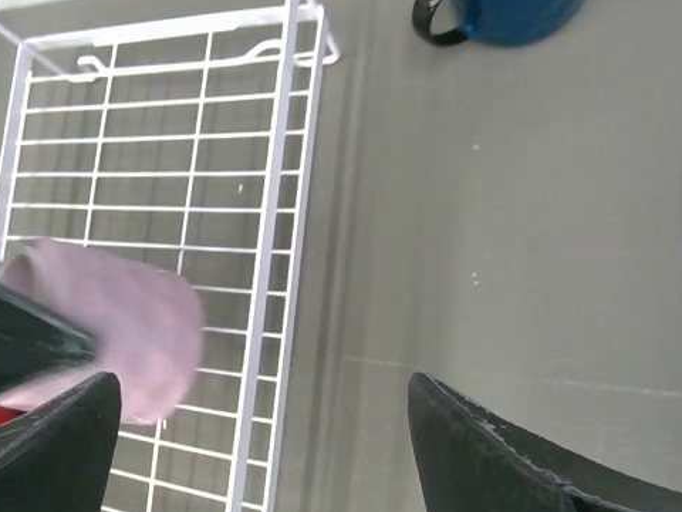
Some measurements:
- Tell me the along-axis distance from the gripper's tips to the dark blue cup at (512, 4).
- Around 0.252 m.
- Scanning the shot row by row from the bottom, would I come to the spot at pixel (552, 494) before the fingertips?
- Yes.
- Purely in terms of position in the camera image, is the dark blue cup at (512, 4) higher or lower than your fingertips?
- Higher.
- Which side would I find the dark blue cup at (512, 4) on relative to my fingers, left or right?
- Right.
